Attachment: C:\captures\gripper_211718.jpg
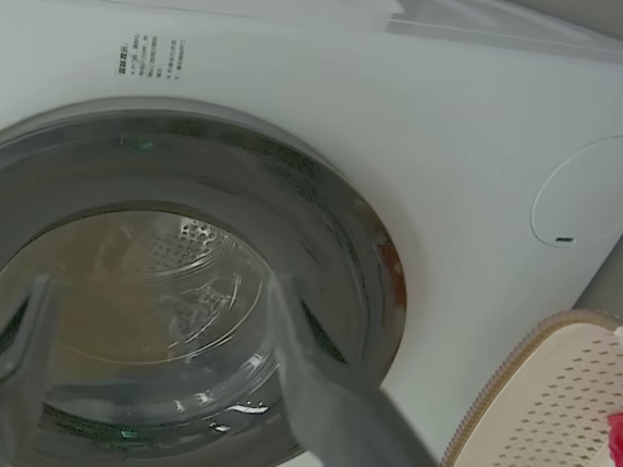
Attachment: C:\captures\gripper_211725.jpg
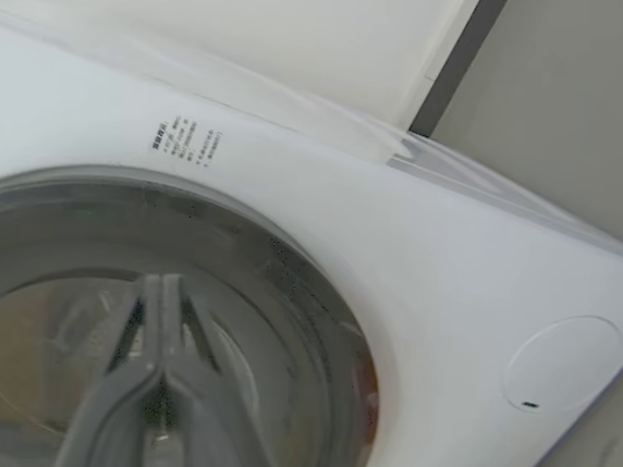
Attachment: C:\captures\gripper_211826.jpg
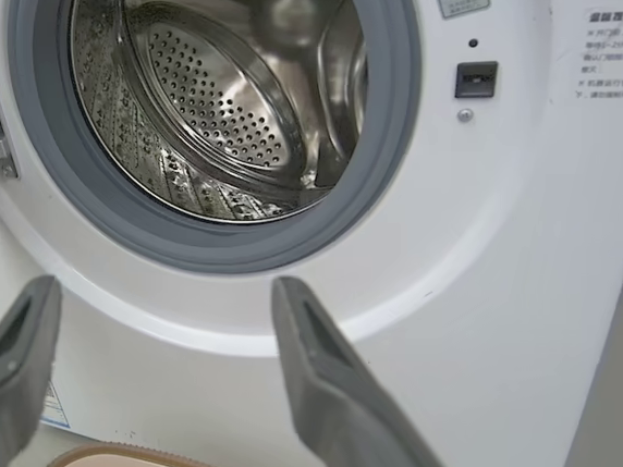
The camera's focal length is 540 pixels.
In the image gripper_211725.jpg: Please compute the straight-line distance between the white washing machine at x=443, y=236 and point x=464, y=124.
58.5 cm
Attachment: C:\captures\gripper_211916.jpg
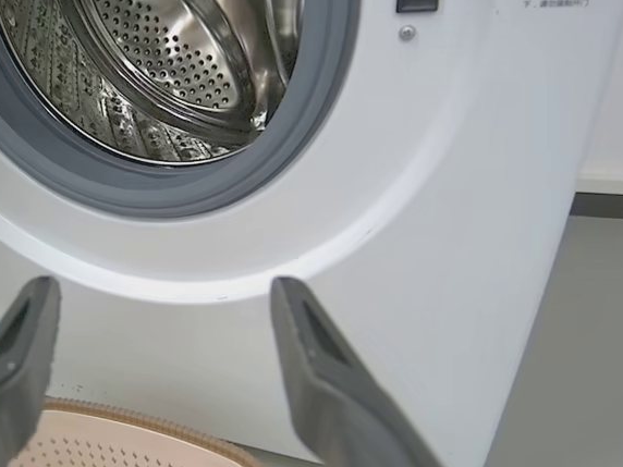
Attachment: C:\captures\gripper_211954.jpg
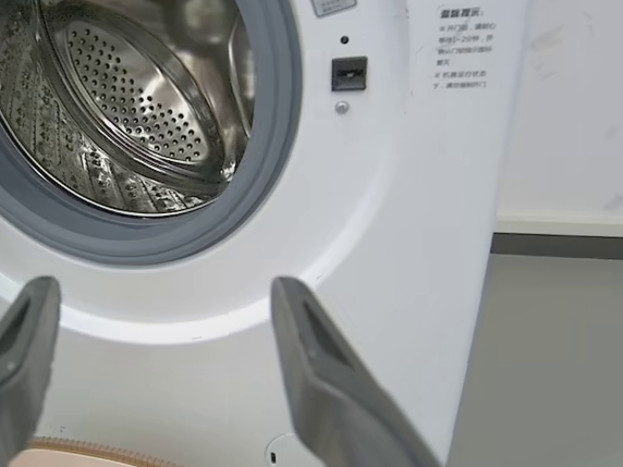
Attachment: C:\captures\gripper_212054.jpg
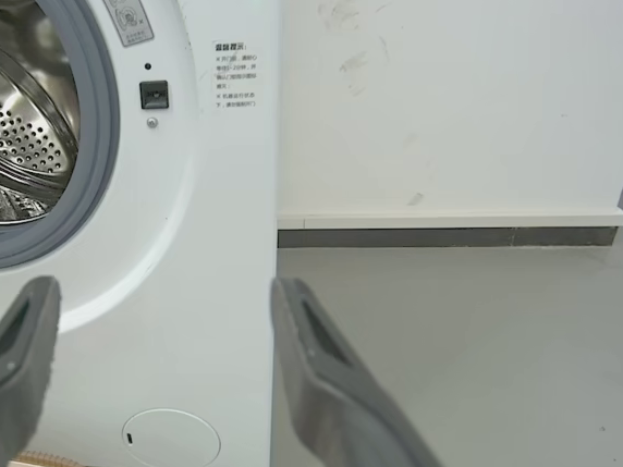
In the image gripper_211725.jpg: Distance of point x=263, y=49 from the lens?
96.3 cm
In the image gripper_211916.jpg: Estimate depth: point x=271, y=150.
40.5 cm
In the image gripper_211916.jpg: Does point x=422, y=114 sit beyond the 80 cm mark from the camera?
no
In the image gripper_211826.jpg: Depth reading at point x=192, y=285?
51.4 cm
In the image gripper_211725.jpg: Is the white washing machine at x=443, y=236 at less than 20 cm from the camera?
no
